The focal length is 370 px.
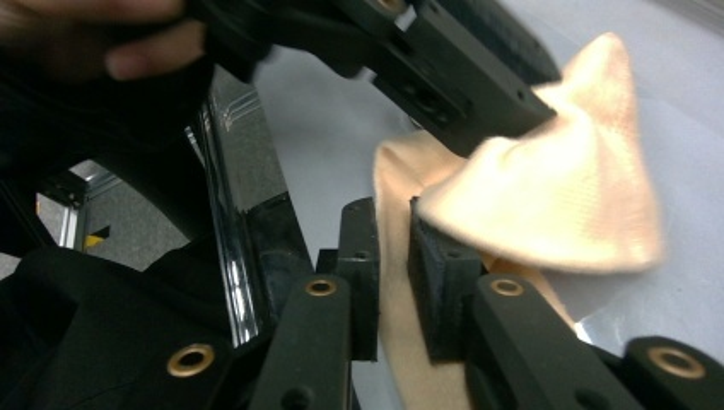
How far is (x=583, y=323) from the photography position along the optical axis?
0.09m

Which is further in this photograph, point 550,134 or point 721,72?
point 721,72

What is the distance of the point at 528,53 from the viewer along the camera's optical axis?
93 millimetres

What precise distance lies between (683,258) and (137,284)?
0.684 ft

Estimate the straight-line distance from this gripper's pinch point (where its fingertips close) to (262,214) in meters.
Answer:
0.06

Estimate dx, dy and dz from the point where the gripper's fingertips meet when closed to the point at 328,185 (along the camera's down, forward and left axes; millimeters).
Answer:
(-14, 29, 21)

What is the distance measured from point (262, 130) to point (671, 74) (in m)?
0.15

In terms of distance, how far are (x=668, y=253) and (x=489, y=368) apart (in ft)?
0.24

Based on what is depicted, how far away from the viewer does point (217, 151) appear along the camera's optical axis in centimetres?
16.6

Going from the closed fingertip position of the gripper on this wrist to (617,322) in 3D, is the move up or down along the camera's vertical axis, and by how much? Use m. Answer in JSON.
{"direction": "down", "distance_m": 0.023}

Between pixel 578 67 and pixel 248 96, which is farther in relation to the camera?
pixel 248 96

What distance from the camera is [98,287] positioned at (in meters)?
0.16

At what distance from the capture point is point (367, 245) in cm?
7.7

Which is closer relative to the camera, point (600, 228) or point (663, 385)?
point (663, 385)

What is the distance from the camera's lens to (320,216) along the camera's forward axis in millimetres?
135

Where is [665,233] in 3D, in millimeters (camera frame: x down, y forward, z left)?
(8, 99, -82)

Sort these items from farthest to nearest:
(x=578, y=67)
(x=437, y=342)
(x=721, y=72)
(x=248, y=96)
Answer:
(x=248, y=96)
(x=721, y=72)
(x=578, y=67)
(x=437, y=342)

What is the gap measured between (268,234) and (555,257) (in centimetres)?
9.4

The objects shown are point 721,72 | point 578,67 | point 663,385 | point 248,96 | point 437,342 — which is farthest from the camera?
point 248,96

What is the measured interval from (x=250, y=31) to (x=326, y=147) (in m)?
0.08

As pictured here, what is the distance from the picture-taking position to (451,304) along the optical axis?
0.232ft

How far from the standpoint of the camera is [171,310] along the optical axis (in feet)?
0.54

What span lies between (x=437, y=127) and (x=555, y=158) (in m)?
0.03

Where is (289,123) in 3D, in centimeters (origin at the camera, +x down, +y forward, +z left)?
(-3.6, 16.5, 3.2)

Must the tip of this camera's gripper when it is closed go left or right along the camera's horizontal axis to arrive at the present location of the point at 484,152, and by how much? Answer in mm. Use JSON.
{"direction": "right", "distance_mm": 19}

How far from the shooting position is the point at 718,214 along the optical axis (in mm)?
98

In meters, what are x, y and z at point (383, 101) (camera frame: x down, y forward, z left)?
(-0.043, 0.156, -0.009)
